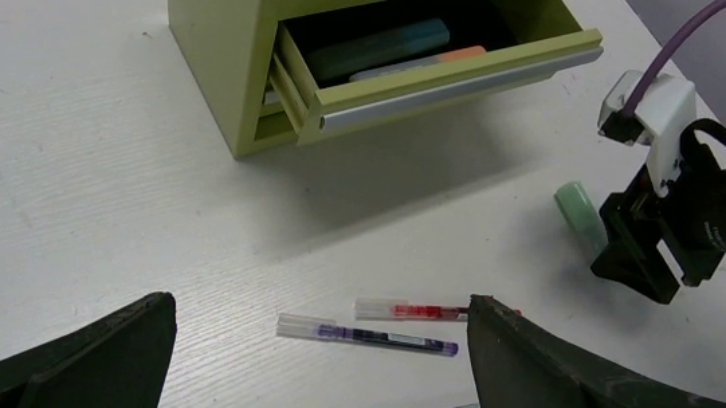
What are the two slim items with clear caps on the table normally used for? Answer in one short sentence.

They are used for writing.

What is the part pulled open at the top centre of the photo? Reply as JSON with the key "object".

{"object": "drawer"}

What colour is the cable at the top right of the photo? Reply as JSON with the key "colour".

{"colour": "purple"}

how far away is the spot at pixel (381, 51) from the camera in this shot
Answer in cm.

38.6 cm, roughly.

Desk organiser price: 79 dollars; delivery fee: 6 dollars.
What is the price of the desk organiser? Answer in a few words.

79 dollars

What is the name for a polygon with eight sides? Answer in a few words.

An octagon

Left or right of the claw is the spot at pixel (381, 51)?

Hmm, right.

